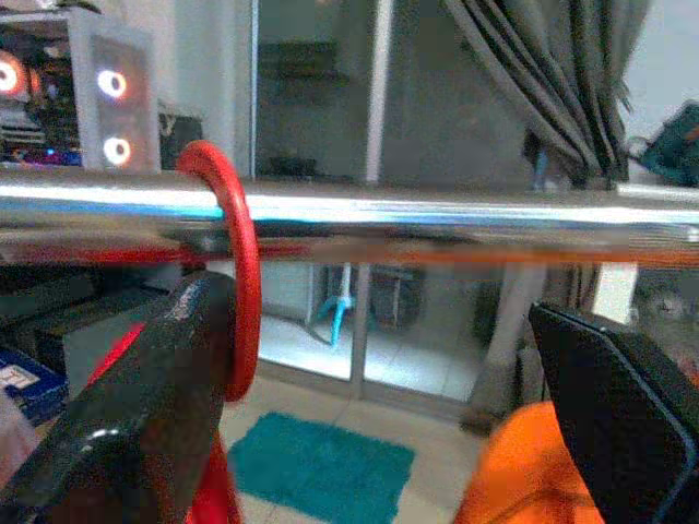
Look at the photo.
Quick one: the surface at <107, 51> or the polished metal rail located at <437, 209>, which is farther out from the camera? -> surface at <107, 51>
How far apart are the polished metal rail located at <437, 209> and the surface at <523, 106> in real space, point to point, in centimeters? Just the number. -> 106.9
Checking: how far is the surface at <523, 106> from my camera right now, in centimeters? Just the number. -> 105.3
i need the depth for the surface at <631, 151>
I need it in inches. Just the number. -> 39.9
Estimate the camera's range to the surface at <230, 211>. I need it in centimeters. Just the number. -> 9.0
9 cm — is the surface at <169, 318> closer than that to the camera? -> yes
